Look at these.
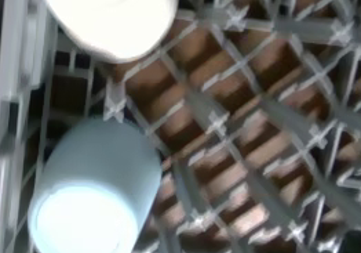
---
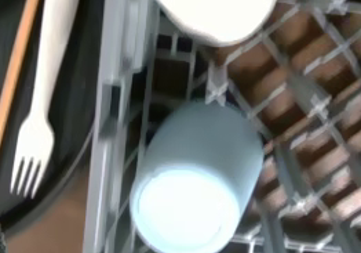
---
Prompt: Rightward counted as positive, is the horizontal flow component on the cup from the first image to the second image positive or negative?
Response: Positive.

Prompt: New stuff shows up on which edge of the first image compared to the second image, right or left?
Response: Right.

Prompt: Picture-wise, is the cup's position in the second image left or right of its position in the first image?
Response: Right.

